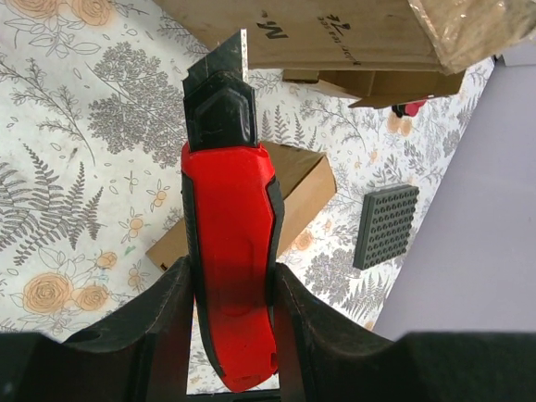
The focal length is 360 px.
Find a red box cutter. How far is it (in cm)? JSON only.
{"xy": [227, 177], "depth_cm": 10.9}
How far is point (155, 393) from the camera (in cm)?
7.6
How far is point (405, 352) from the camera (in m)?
0.039
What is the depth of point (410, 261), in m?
0.770
